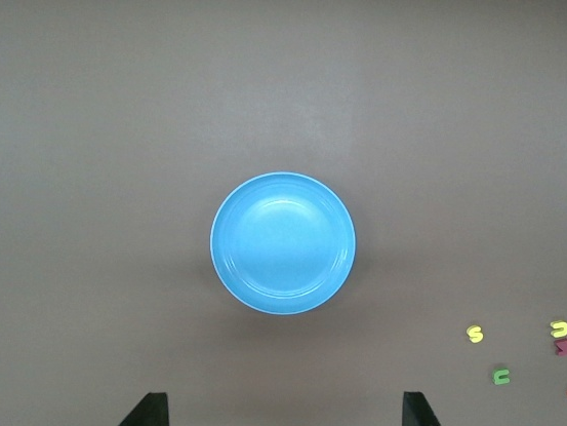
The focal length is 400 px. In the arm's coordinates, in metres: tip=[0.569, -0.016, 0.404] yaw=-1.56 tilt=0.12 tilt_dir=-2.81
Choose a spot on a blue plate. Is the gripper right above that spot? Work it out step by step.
Blue plate: at (282, 235)
Where the gripper would land: (293, 237)
Gap right in the image: about -0.016 m
Gap up in the image: about 0.003 m
Image right, in the arm's axes = (cos(yaw), sin(yaw)) = (cos(-1.56), sin(-1.56)) = (0.011, -1.000)
Image up, in the arm's axes = (-sin(yaw), cos(yaw)) = (1.000, 0.011)
Move = gap right * image right + gap up * image up = -0.016 * (0.011, -1.000) + 0.003 * (1.000, 0.011) = (0.003, 0.016) m
Target = tip + move = (0.569, -0.016) + (0.003, 0.016) = (0.572, 0.000) m
Length of the move = sqrt(0.003^2 + 0.016^2) = 0.016 m
Lined up (within 0.02 m)? 0.016 < 0.02, so yes
